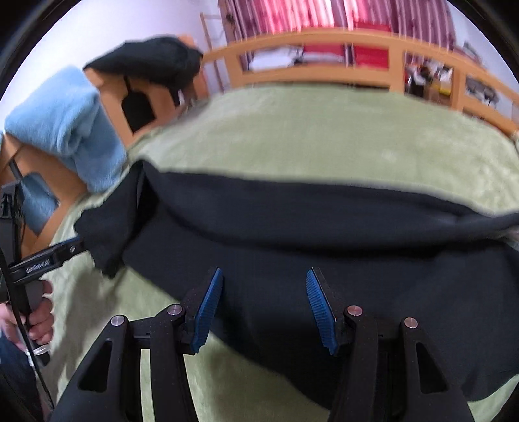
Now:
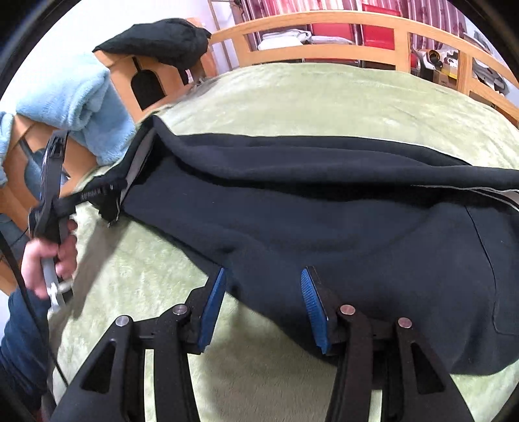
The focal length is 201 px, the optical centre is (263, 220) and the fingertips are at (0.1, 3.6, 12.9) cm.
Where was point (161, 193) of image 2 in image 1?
[158, 243]
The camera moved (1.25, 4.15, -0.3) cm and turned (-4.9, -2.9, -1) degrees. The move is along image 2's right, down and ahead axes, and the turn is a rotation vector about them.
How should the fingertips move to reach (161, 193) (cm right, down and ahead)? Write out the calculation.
In image 1: (158, 243)
Lens distortion: too large to triangulate
Estimated depth ≈ 24.6 cm
Right of the camera ≈ -13.9 cm
Down from the camera ≈ -3.7 cm
Offset = (right, down, depth) - fingertips = (-13.9, -3.7, 24.6) - (0.1, 3.6, 12.9) = (-14.0, -7.3, 11.7) cm
Would closing now pinch that exact spot? no
